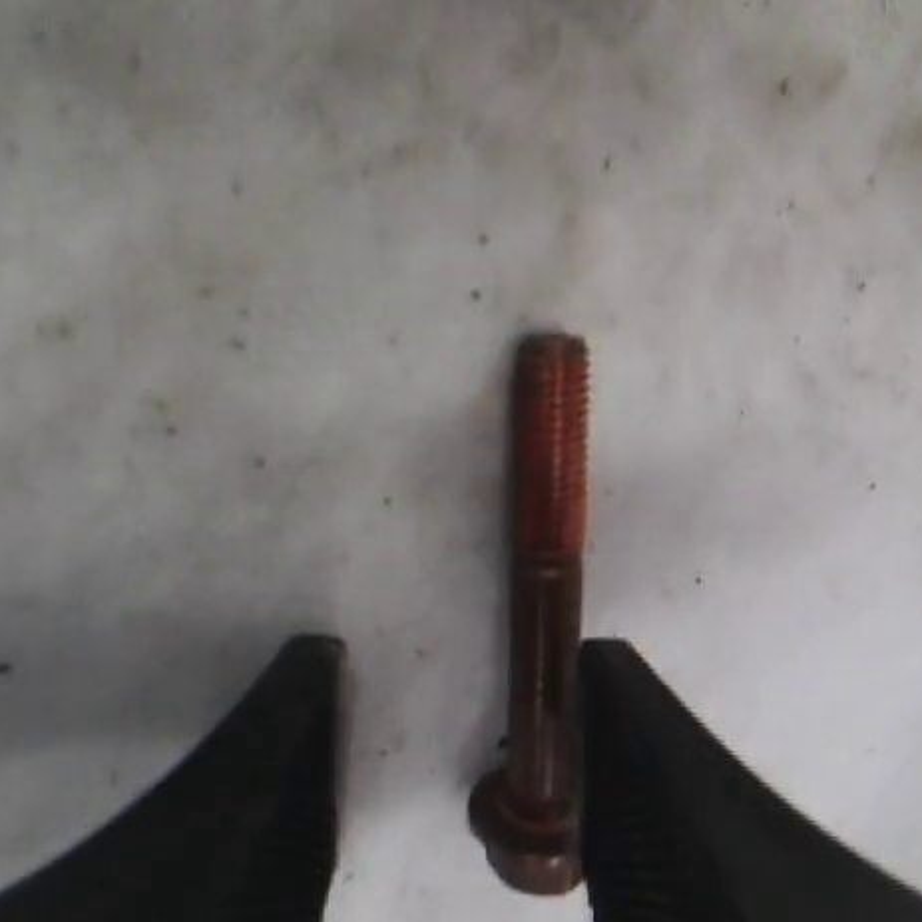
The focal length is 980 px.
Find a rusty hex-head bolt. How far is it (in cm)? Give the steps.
Location: (524, 807)
Endpoints: (524, 891), (533, 337)
Size in the image = sqrt((533 - 524)^2 + (891 - 337)^2) = 554 px
Actual size ≈ 7.5 cm
Distance from the camera = focal length * actual size / size in the image = 980 * 7.5 / 554 = 13.3 cm
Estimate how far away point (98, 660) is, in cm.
10.6
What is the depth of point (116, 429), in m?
0.100
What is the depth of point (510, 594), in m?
0.133
